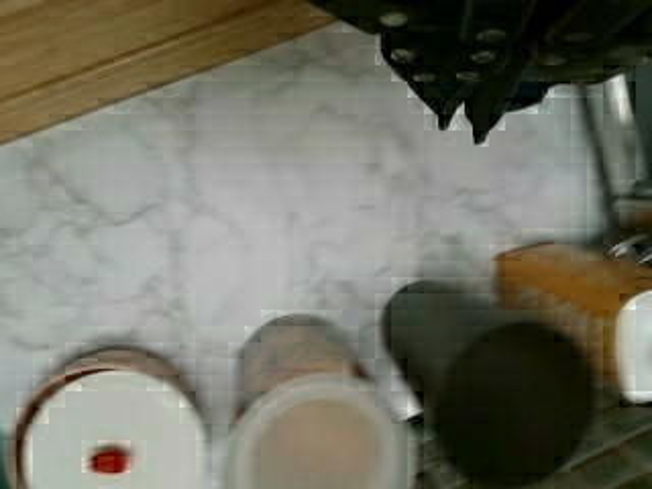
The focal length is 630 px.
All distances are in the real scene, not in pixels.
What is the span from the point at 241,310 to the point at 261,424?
147mm

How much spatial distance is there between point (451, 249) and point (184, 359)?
215 mm

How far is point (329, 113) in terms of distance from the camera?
17.68 inches

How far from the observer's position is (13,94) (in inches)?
15.86

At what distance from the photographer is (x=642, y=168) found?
42.9 centimetres

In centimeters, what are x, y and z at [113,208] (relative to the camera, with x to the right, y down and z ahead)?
(-14.8, -2.5, 44.2)

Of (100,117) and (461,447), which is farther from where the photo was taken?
(100,117)

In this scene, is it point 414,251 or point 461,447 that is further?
point 414,251

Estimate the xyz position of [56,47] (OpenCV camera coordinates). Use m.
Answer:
(-0.170, -0.124, 0.400)

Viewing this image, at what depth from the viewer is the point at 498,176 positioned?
1.545 feet

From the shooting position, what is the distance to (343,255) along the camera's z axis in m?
0.467

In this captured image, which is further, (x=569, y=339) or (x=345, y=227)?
(x=345, y=227)

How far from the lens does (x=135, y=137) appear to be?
1.434 ft

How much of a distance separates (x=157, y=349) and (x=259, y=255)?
10.0 cm

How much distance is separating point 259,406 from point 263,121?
207 mm

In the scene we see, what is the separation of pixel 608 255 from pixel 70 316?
0.373m

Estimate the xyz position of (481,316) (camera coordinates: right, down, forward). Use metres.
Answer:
(0.085, 0.040, 0.343)

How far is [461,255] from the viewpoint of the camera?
478 millimetres

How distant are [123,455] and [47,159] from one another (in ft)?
0.661

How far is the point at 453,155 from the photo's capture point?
0.465 m

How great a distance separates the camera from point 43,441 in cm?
39.2
